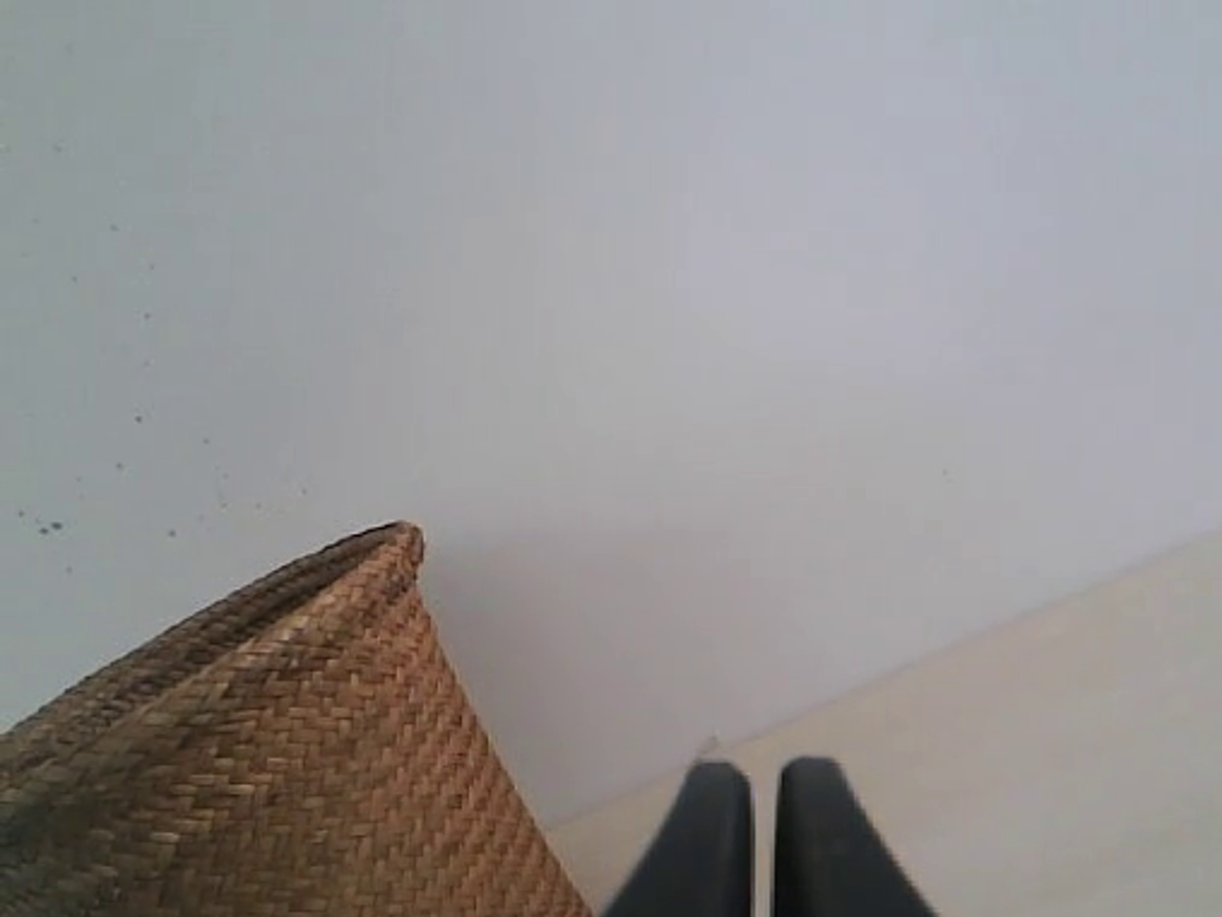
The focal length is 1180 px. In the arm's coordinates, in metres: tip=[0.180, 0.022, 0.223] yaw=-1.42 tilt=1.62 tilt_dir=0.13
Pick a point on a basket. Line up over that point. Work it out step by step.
Basket: at (268, 843)
Where the gripper would land: below the image
Gap right in the image ≈ -0.266 m
Gap up in the image ≈ 0.314 m
Image right, in the arm's axes = (cos(yaw), sin(yaw)) = (cos(-1.42), sin(-1.42)) = (0.150, -0.989)
Image up, in the arm's axes = (-sin(yaw), cos(yaw)) = (0.989, 0.150)
Move = gap right · image right + gap up · image up = -0.266 · (0.150, -0.989) + 0.314 · (0.989, 0.150) = (0.271, 0.310) m
Goal = tip + move = (0.180, 0.022) + (0.271, 0.310) = (0.451, 0.332) m
Length of the move = √(0.271² + 0.310²) = 0.412 m
Lined up already (within 0.02 m)? 0.412 ≥ 0.02, so no
